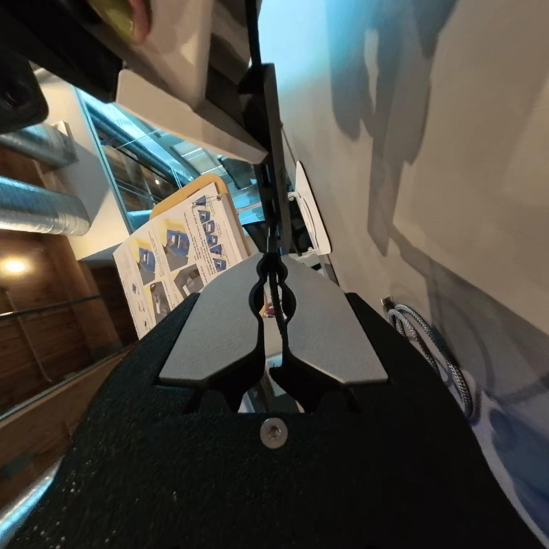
> What depth does the camera see the point at (489, 230) at? Tell me briefly.
Looks like 8.6 cm.
> farther from camera: the point at (135, 261) or the point at (386, 62)? Tell me briefly.
It's the point at (135, 261).
> If I drew a straight line from the point at (489, 230) to the point at (47, 222), how long would it be? Tell me briefly.
Roughly 322.0 cm in a straight line.
> I want to know how far the point at (298, 152) is from the camera. Tell me briefly.
Maybe 38.0 cm.
> Is the point at (41, 235) at less than 600 cm from the camera?
Yes.
> What depth does the camera see the point at (409, 116) at? Tell me briefly.
Estimated at 10.5 cm.
